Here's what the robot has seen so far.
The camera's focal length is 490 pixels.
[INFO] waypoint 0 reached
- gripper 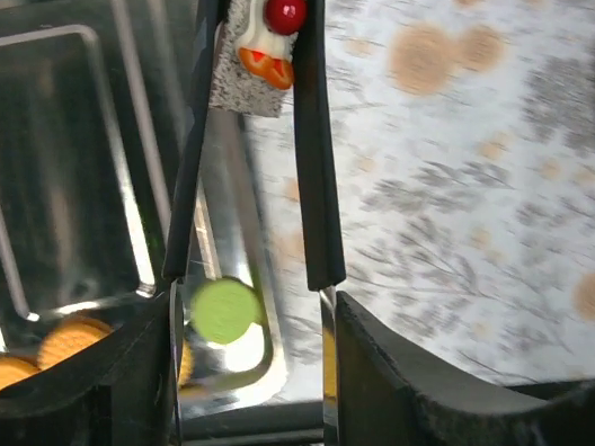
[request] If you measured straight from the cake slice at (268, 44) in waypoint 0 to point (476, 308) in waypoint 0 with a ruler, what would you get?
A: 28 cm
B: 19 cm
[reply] A
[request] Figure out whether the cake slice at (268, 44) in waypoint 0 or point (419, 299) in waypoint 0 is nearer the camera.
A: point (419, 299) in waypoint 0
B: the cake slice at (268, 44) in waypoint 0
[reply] B
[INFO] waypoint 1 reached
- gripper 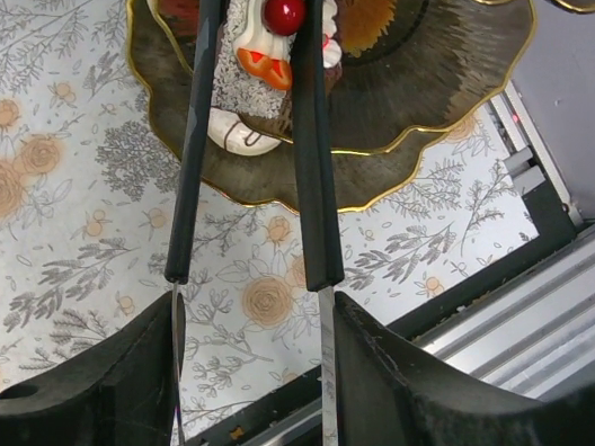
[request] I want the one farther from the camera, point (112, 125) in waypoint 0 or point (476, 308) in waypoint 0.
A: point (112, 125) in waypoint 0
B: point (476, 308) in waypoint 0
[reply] B
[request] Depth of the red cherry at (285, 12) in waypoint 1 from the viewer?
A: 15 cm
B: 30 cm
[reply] A
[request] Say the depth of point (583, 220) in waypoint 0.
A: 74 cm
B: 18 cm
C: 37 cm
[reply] C
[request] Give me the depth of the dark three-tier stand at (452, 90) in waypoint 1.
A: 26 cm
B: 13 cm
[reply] A
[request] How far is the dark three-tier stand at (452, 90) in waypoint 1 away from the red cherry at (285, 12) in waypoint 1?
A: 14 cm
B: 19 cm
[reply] A
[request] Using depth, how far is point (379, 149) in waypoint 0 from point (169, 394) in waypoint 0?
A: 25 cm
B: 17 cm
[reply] A
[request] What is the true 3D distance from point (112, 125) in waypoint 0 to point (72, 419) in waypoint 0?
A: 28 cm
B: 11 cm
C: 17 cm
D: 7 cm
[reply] A
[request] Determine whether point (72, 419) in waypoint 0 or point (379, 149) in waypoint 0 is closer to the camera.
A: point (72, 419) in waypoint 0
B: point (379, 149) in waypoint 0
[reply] A
